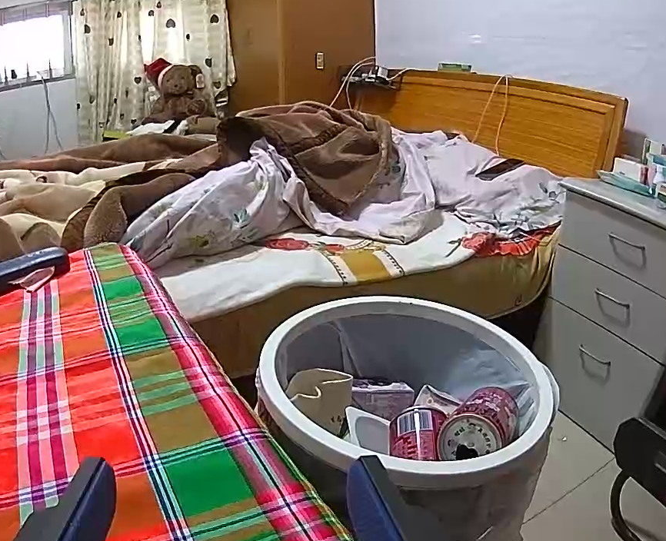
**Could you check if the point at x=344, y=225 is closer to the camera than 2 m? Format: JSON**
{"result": true}

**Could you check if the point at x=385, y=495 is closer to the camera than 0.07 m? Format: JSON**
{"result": false}

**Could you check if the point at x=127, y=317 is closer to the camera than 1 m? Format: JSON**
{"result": true}

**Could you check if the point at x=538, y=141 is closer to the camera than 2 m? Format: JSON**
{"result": true}

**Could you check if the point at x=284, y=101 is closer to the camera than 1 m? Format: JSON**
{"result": false}

